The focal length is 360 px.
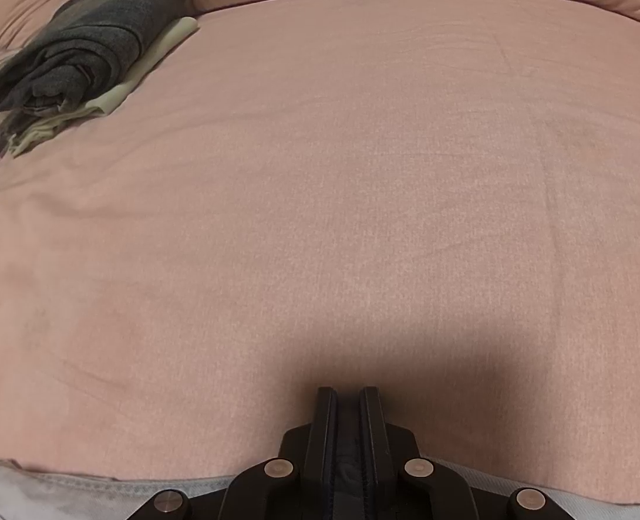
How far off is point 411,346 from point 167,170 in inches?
6.75

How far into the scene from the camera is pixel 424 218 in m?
0.140

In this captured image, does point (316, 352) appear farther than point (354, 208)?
No

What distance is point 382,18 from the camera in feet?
0.868

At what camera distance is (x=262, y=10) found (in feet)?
1.140

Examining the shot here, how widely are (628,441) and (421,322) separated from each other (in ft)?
0.287

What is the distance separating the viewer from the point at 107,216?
194 millimetres

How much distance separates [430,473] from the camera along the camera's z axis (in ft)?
0.215

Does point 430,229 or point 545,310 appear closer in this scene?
point 545,310

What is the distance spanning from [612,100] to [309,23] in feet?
0.848

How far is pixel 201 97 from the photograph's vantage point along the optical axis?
0.801 feet

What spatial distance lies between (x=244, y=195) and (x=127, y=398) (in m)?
0.106

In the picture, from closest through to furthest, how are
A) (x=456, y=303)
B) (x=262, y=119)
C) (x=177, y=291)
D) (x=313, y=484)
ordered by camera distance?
1. (x=313, y=484)
2. (x=456, y=303)
3. (x=177, y=291)
4. (x=262, y=119)

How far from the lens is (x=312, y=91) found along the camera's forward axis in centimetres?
21.0

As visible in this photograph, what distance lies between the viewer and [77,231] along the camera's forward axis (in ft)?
0.648

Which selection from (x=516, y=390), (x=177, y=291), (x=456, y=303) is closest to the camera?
(x=516, y=390)

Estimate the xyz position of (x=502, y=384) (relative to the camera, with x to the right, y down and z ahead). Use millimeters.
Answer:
(58, 39, 99)

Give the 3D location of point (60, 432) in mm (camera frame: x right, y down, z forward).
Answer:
(-128, 76, 125)

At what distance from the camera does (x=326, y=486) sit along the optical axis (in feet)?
0.219

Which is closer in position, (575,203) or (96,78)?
(575,203)

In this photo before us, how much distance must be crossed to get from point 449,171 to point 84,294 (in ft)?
0.634

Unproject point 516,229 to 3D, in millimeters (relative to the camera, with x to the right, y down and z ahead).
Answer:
(77, -14, 128)

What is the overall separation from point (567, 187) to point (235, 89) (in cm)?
21.9
